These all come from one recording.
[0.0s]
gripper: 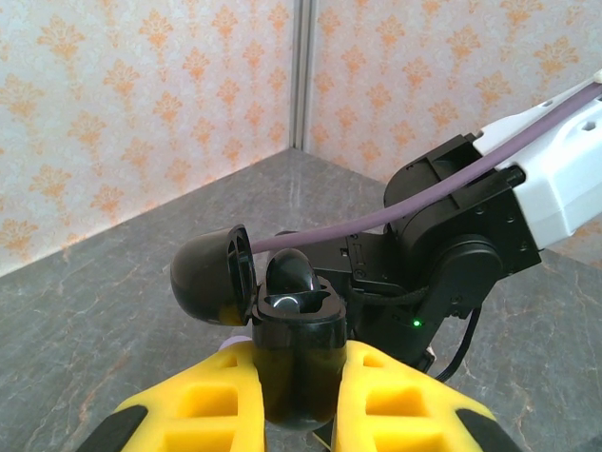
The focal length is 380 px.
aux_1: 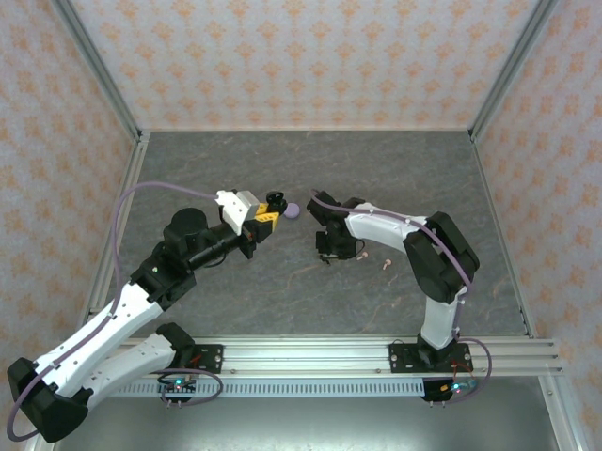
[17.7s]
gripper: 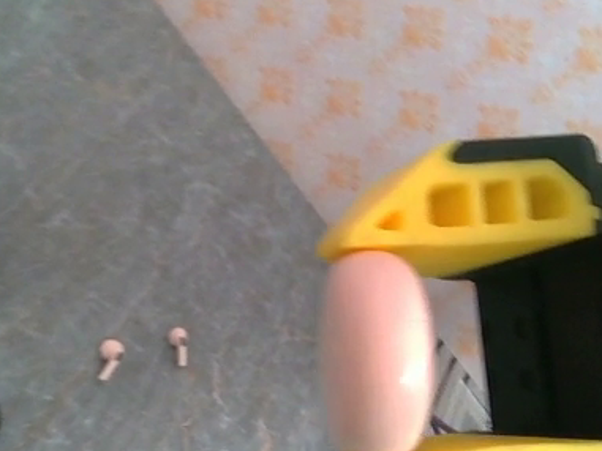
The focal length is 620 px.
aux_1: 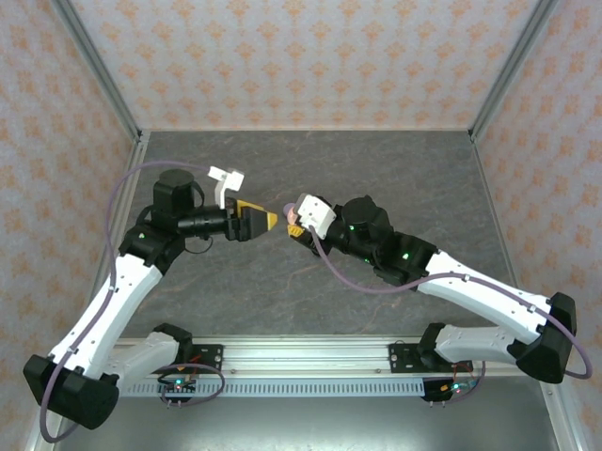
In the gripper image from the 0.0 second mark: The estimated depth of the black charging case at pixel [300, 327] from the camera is 70 mm.
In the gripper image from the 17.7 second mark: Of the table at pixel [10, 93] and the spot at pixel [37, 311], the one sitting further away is the table at pixel [10, 93].
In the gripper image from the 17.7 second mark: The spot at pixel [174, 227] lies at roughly 581 mm from the camera.
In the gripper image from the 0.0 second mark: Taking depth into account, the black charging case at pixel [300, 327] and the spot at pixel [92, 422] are 401 mm apart.
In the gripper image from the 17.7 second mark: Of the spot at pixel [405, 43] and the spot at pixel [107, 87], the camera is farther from the spot at pixel [405, 43].
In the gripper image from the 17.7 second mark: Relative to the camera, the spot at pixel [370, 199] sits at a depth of 152 mm.
